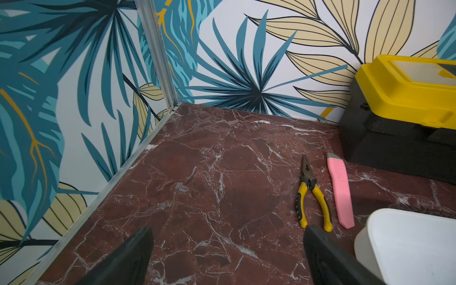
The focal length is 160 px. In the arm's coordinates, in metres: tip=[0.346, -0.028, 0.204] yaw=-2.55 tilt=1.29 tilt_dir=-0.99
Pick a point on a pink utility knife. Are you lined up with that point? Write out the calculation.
Pink utility knife: pixel (336, 165)
Spot straight below the gripper: below the image
Offset right in the image ≈ 0.246 m
Offset up in the image ≈ 0.189 m
Image right, in the arm's axes = (cos(yaw), sin(yaw)) = (cos(-2.55), sin(-2.55)) = (-0.830, -0.558)
Image up, in the arm's axes = (-sin(yaw), cos(yaw)) = (0.558, -0.830)
Move = offset right × image right + offset up × image up = 0.246 × (-0.830, -0.558) + 0.189 × (0.558, -0.830) = (-0.099, -0.294) m
New position = tip + move = (0.346, -0.028) + (-0.099, -0.294) = (0.247, -0.322) m
Distance to move = √((-0.099)² + (-0.294)²) = 0.310 m
Lined up (within 0.02 m)? 0.310 ≥ 0.02, so no
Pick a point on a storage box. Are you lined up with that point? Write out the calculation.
Storage box: pixel (398, 122)
Spot straight below the gripper: below the image
Offset right in the image ≈ 0.289 m
Offset up in the image ≈ 0.181 m
Image right, in the arm's axes = (cos(yaw), sin(yaw)) = (cos(-2.55), sin(-2.55)) = (-0.830, -0.558)
Image up, in the arm's axes = (-sin(yaw), cos(yaw)) = (0.558, -0.830)
Move = offset right × image right + offset up × image up = 0.289 × (-0.830, -0.558) + 0.181 × (0.558, -0.830) = (-0.139, -0.311) m
New position = tip + move = (0.346, -0.028) + (-0.139, -0.311) = (0.207, -0.339) m
Distance to move = √((-0.139)² + (-0.311)²) = 0.341 m
Lined up (within 0.02 m)? 0.341 ≥ 0.02, so no
